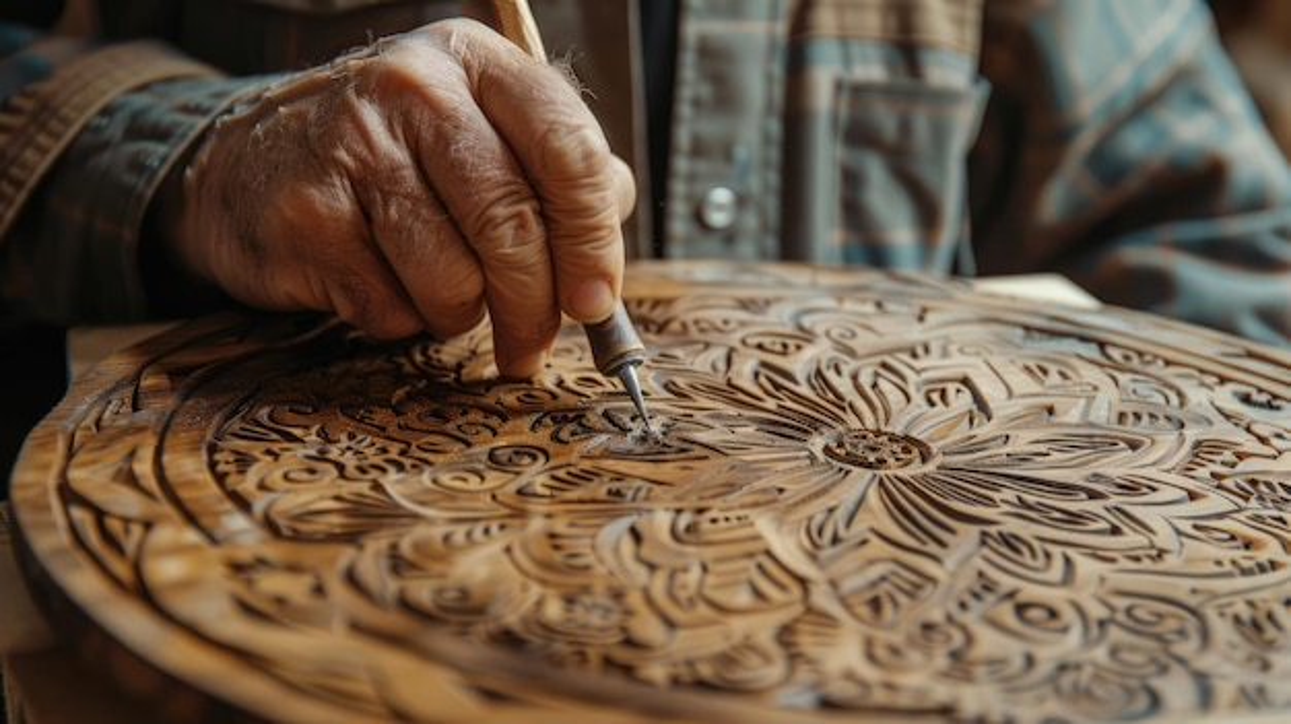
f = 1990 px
**How far does the shirt cuff lie from the point of view of this shot (centimetres)?**
about 61.4 centimeters

**How far into the scene is point (1137, 281), counting from the camera (centimetres)?**
about 81.3 centimeters

**What's the distance from my viewpoint to point (1281, 236) (centimetres)?**
about 81.4 centimeters

**how about point (1048, 588), is it farther than 70 centimeters from the camera
Yes or no?**
no

